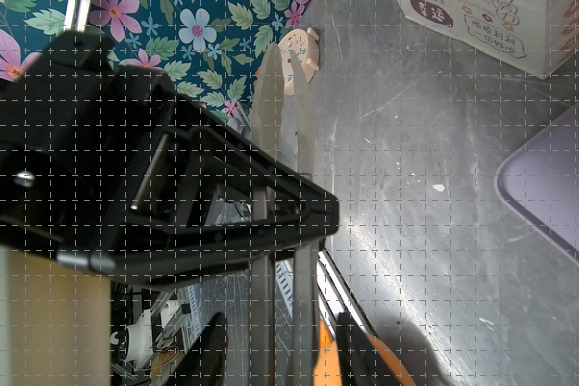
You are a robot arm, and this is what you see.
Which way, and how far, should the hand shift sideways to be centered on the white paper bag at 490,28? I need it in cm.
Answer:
right by 23.0 cm
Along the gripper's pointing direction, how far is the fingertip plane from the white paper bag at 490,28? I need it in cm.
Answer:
around 23.1 cm
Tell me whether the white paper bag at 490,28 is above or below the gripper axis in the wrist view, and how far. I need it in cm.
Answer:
up by 12.3 cm
